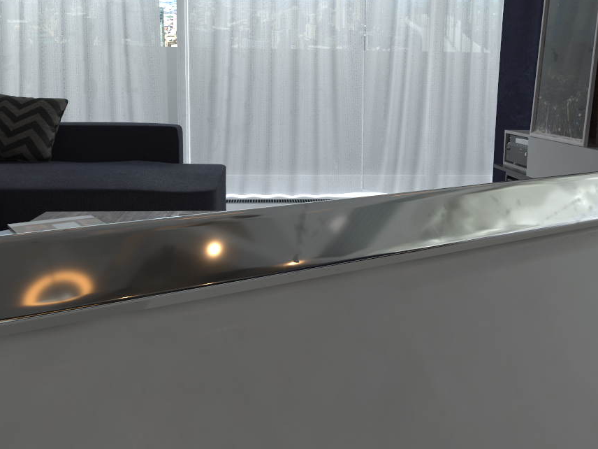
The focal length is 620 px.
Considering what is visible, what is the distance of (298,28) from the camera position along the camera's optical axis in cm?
379

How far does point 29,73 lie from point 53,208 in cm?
173

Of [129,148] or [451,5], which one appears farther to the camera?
[451,5]

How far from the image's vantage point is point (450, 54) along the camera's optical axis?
394cm

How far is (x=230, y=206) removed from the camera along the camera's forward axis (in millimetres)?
3726

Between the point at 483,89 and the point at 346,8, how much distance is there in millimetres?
1041

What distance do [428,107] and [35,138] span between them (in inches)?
93.2

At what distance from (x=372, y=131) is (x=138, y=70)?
1554mm

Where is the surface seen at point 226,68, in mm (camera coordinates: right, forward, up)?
(-460, 3865, 990)

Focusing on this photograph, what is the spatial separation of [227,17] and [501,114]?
190 cm

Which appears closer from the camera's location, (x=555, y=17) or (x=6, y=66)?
(x=555, y=17)

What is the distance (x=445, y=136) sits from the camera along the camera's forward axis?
159 inches

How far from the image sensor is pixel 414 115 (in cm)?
398

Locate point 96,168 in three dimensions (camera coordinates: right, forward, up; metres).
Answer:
(-0.95, 2.91, 0.26)

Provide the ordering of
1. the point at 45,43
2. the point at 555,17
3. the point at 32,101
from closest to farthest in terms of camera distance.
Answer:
the point at 555,17
the point at 32,101
the point at 45,43

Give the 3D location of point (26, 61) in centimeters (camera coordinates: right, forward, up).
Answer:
(-170, 383, 101)

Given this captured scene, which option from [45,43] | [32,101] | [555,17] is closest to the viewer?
[555,17]

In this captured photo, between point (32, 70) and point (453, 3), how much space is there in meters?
2.72

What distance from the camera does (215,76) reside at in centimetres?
382

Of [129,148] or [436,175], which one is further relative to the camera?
[436,175]

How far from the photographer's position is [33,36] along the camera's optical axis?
12.6 feet

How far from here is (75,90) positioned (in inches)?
154

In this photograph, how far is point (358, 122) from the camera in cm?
397
